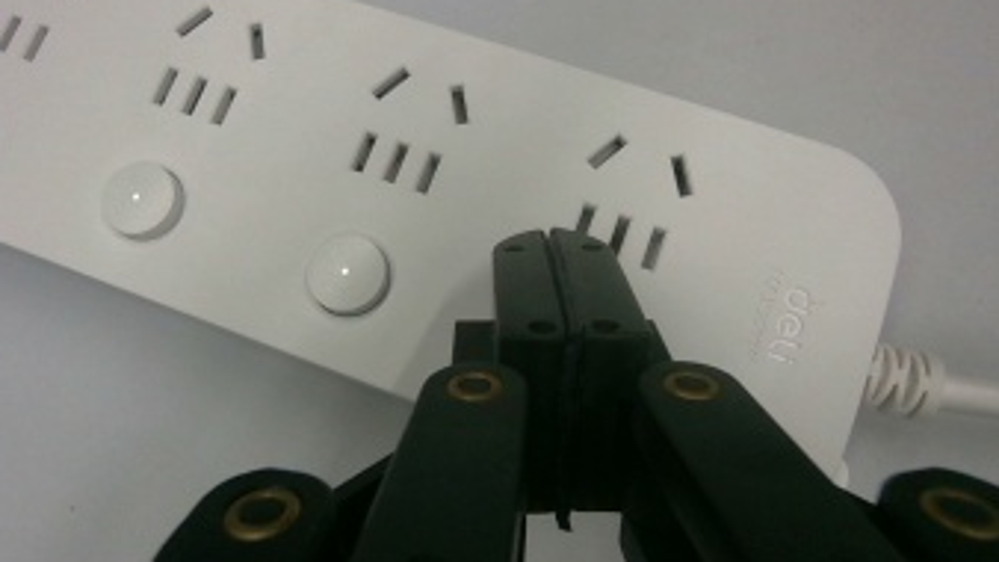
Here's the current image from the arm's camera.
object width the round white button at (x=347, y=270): 0.6 inches
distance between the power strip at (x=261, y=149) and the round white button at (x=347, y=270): 1.2 inches
